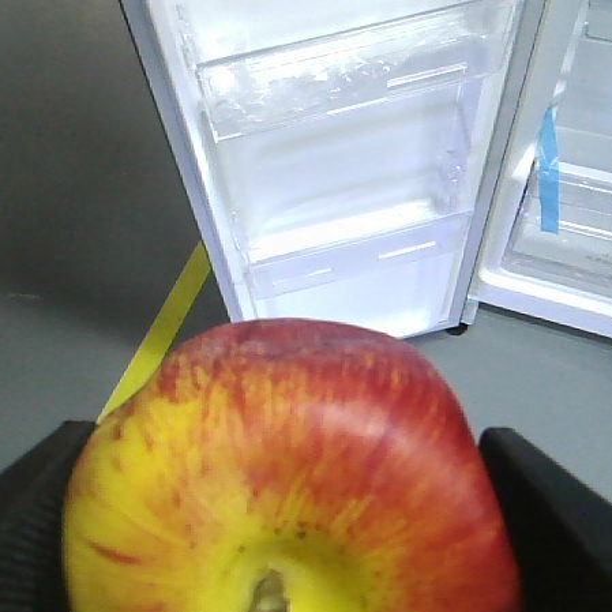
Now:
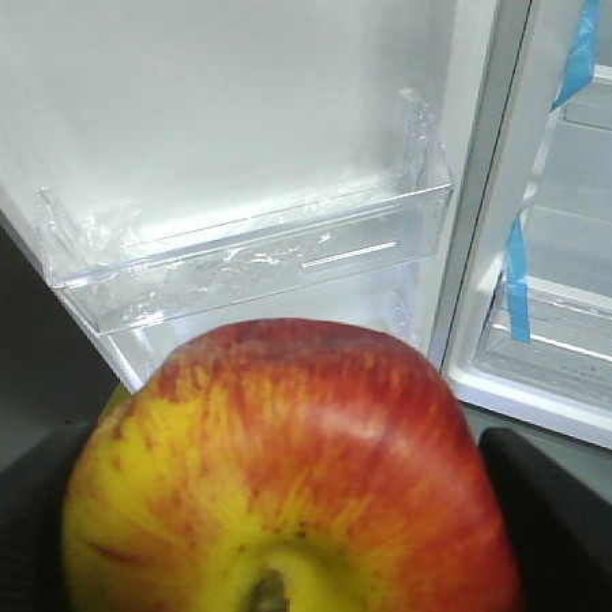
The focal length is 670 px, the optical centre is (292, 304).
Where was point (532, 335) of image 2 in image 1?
[560, 222]
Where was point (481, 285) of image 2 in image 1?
[516, 173]
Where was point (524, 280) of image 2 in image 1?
[555, 165]
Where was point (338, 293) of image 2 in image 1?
[399, 149]
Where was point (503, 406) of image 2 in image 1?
[526, 305]
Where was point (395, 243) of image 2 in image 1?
[470, 57]
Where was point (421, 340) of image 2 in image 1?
[467, 204]
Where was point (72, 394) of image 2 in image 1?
[124, 305]
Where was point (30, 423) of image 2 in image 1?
[86, 331]
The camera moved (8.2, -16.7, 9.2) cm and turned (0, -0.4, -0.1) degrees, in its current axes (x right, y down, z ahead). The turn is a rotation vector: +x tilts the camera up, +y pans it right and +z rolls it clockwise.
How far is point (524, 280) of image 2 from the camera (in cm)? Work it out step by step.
Same point in image 1: (555, 165)
Lens distortion: small
Without the rotation = (555, 165) rotated by (0, 0.4, 0.1) degrees = (561, 165)
Parallax in y = 165 − 280 = -115 px
Pixels from centre = 165 − 304 = -139 px
Depth = (focal length × move down − pixels from centre × move ahead) / parallax = (670 × (-16.7) − (-139) × 9.2) / (-115) = (-11189 − (-1278.8)) / (-115) = -9910.2 / (-115) = 86.2 cm
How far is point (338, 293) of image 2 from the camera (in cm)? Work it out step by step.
Same point in image 1: (399, 149)
Lens distortion: small
Without the rotation = (399, 149) rotated by (0, 0.4, 0.1) degrees = (404, 149)
Parallax in y = 149 − 293 = -144 px
Pixels from centre = 149 − 304 = -155 px
Depth = (focal length × move down − pixels from centre × move ahead) / parallax = (670 × (-16.7) − (-155) × 9.2) / (-144) = (-11189 − (-1426)) / (-144) = -9763 / (-144) = 67.8 cm
